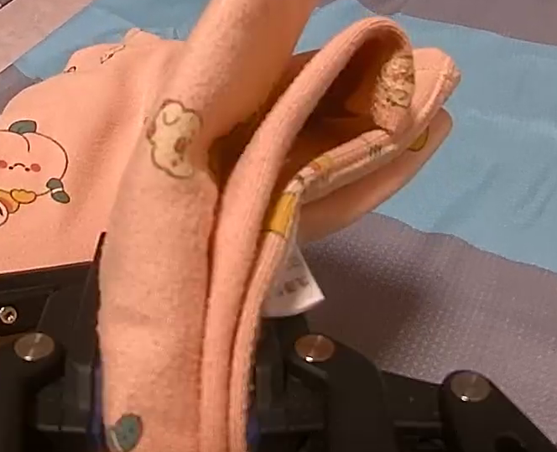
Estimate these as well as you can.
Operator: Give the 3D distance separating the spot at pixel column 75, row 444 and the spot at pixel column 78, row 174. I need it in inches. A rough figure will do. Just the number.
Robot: 4
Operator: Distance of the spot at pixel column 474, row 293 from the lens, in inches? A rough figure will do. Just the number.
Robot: 10
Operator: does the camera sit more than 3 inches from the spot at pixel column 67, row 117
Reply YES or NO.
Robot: YES
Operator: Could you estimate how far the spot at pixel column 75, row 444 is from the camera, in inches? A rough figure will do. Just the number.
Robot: 3
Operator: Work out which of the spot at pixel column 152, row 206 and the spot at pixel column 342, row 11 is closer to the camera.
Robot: spot at pixel column 152, row 206
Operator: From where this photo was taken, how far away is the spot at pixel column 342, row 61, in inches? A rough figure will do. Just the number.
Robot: 4
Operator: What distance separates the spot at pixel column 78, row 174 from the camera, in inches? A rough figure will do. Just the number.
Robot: 6
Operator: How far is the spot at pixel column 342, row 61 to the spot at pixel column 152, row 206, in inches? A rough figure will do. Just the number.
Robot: 2
